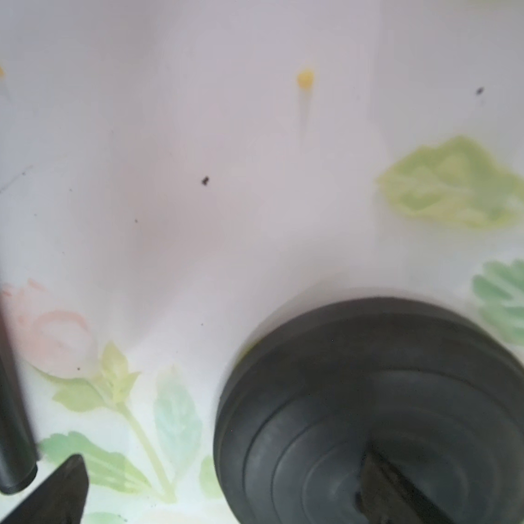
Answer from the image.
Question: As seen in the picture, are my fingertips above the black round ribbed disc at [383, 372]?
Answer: No.

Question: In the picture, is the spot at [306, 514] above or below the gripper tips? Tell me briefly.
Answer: The spot at [306, 514] appears below the gripper tips in the picture.

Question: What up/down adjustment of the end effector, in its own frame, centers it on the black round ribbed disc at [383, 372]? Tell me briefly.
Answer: Go 2.6 cm up.

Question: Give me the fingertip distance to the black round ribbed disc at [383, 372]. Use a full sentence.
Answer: The distance separating the black round ribbed disc from the fingertips is 5.5 cm.

